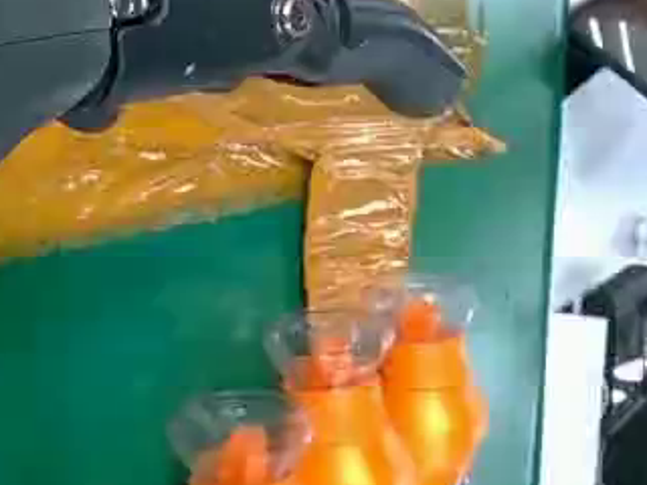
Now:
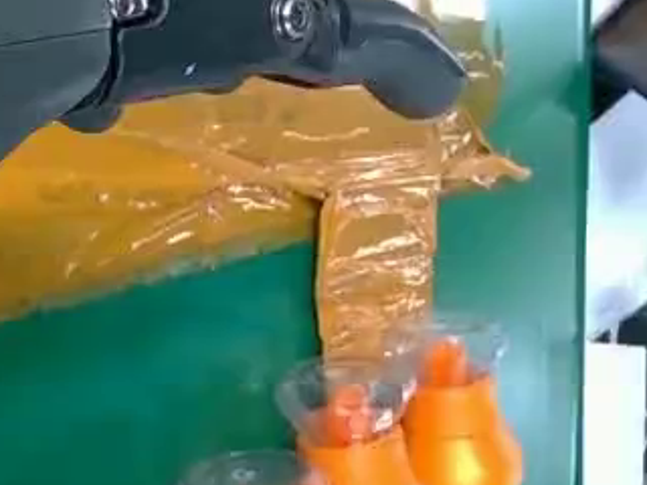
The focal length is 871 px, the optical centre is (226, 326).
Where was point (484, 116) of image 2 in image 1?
[465, 90]
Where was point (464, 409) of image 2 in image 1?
[437, 363]
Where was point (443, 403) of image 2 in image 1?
[418, 356]
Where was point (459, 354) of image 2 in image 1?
[434, 312]
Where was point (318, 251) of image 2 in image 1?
[307, 209]
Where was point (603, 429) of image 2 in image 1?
[562, 396]
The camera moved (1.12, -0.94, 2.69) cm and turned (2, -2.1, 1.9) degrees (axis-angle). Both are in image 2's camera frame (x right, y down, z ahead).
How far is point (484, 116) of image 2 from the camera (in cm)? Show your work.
Same point in image 1: (465, 90)
Lens distortion: small
With the camera's turn undone = (465, 90) rotated by (-2, 2.1, -1.9) degrees = (490, 112)
Shift in x = 490 - 484 = 6 px, too small to triangulate
Depth ≈ 56.4 cm
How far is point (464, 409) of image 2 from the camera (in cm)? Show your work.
Same point in image 1: (437, 363)
Lens distortion: small
With the camera's turn undone = (437, 363) rotated by (-2, 2.1, -1.9) degrees = (473, 386)
Shift in y = 386 - 409 = -23 px
Pixels from centre = 386 - 326 = 60 px
Depth = (focal length · move down - pixels from centre · move ahead) / shift = (871 · (-0.94) - 60 · 2.69) / (-23) = (-818.74 - 161.4) / (-23) = -980.14 / (-23) = 42.6 cm
